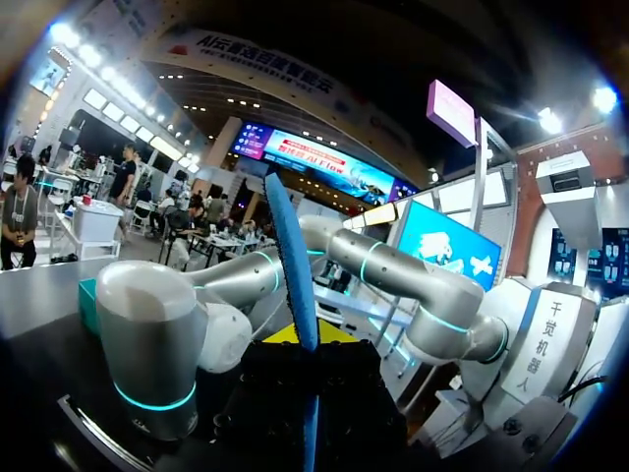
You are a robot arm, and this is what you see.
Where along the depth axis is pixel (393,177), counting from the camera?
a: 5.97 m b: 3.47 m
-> a
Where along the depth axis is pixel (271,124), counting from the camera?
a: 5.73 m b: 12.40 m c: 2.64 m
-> a
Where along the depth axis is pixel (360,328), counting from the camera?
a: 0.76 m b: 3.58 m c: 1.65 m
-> b
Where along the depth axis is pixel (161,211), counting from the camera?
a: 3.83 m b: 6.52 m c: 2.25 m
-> a
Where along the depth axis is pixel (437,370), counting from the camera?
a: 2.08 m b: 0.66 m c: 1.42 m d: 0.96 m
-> c
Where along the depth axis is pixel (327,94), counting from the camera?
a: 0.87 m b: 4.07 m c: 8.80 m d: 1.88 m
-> b
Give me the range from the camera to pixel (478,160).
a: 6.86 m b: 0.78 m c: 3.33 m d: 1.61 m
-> d
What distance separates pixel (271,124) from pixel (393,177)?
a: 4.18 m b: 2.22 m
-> a
